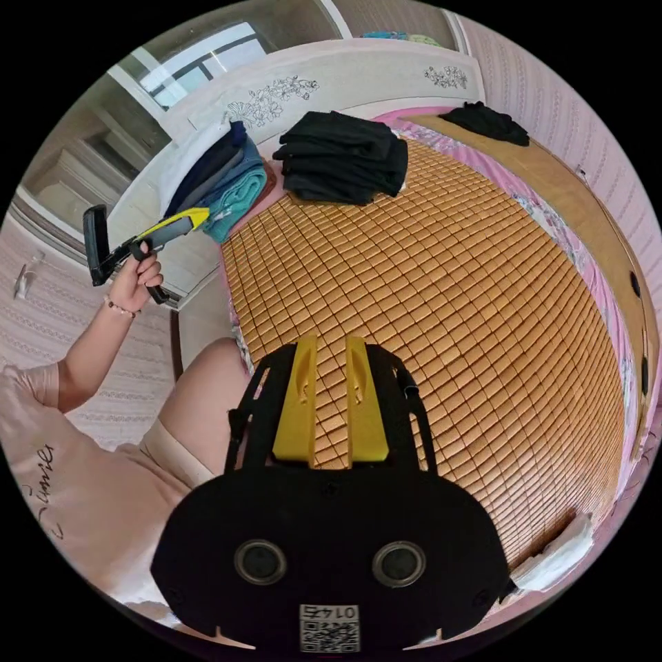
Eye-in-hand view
(1) Find the depth of point (349,164). I need it in centimetres. Tell me briefly.
Solution: Its depth is about 42.2 centimetres.
